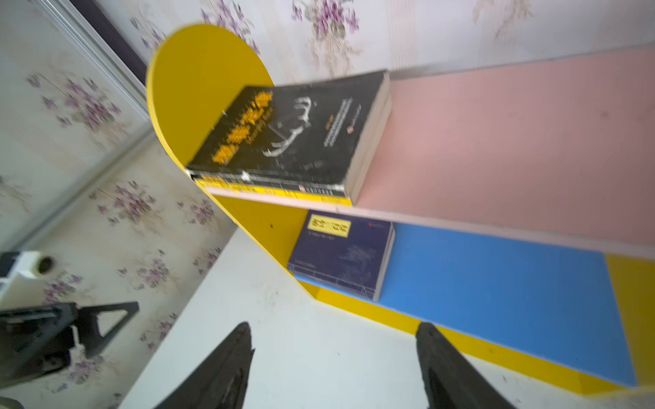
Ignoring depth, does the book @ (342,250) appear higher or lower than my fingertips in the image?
In the image, the book @ (342,250) appears higher than the fingertips.

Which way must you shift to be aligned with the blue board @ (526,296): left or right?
Right, no doubt.

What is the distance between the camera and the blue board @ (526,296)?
That's 34.0cm.

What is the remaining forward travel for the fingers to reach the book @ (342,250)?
Still 29.1cm.

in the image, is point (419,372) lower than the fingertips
Yes.

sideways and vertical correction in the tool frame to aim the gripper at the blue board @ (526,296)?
It's 29.1cm right and 18.1cm down.

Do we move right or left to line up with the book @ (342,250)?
Pretty sure it's right.

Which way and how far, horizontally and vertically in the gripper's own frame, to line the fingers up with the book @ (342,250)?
Move 2.4cm right and 18.7cm down.

